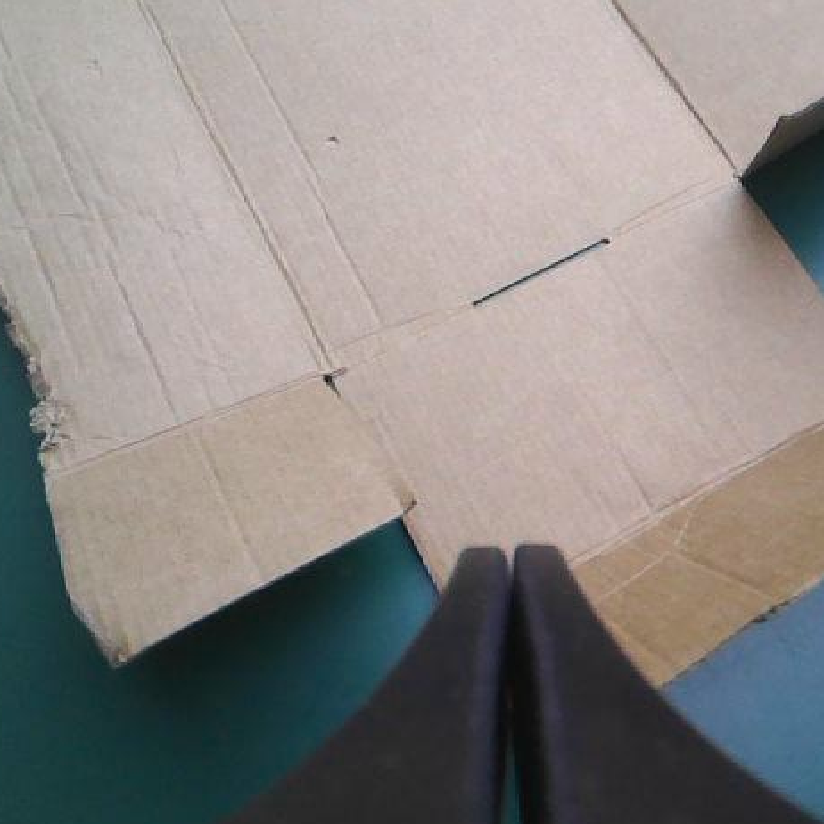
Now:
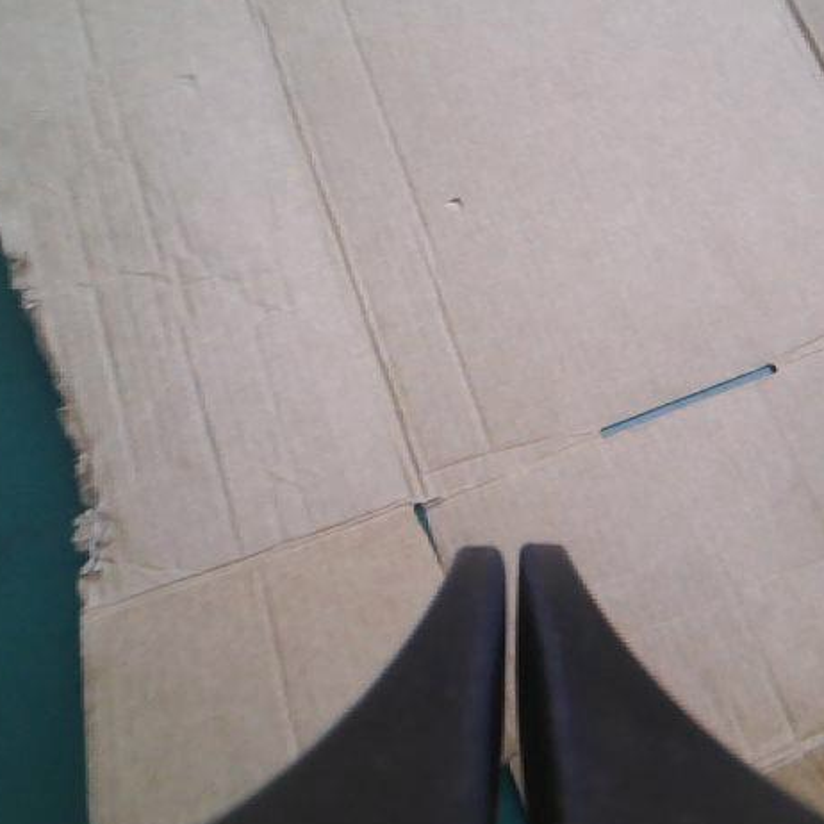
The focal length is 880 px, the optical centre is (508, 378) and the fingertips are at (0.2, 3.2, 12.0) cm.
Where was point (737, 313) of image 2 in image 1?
[573, 202]
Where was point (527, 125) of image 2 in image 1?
[385, 76]
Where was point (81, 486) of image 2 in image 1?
[33, 382]
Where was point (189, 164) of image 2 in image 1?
[100, 129]
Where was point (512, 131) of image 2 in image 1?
[373, 81]
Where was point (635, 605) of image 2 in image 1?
[514, 428]
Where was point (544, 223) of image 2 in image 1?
[409, 150]
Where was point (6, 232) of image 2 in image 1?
out of view
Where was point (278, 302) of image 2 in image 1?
[189, 228]
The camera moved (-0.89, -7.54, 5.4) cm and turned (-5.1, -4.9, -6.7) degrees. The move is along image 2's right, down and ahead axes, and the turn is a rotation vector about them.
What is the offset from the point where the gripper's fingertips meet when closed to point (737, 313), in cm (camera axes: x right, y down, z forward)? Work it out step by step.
In image 1: (573, 202)
Lens distortion: small
Without the rotation = (573, 202) rotated by (5.1, 4.9, 6.7) degrees = (677, 130)
Disparity in y = 130 - 313 = -183 px
Pixels from centre = 130 - 378 = -248 px
Depth = (focal length × move down - pixels from centre × move ahead) / disparity = (880 × (-7.54) - (-248) × 5.4) / (-183) = (-6635.2 - (-1339.2)) / (-183) = -5296 / (-183) = 28.9 cm
Right of the camera = (x - centre x) × depth / focal length = (737 - 508) × 28.9 / 880 = 7.5 cm
Down from the camera = (y - centre y) × depth / focal length = (313 - 378) × 28.9 / 880 = -2.1 cm
From the fingertips = (right, down, depth) - fingertips = (7.5, -2.1, 28.9) - (0.2, 3.2, 12.0) = (7.3, -5.3, 16.9) cm
Would closing now pinch that exact spot? no
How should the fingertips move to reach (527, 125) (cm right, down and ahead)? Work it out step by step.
In image 1: (385, 76)
Lens distortion: small
Without the rotation = (385, 76) rotated by (5.1, 4.9, 6.7) degrees = (500, -20)
Disparity in y = -20 - 125 = -145 px
Pixels from centre = -20 - 378 = -398 px
Depth = (focal length × move down - pixels from centre × move ahead) / disparity = (880 × (-7.54) - (-398) × 5.4) / (-145) = (-6635.2 - (-2149.2)) / (-145) = -4486 / (-145) = 30.9 cm
Right of the camera = (x - centre x) × depth / focal length = (527 - 508) × 30.9 / 880 = 0.7 cm
Down from the camera = (y - centre y) × depth / focal length = (125 - 378) × 30.9 / 880 = -8.9 cm
From the fingertips = (right, down, depth) - fingertips = (0.7, -8.9, 30.9) - (0.2, 3.2, 12.0) = (0.5, -12.1, 18.9) cm
Would closing now pinch that exact spot? no
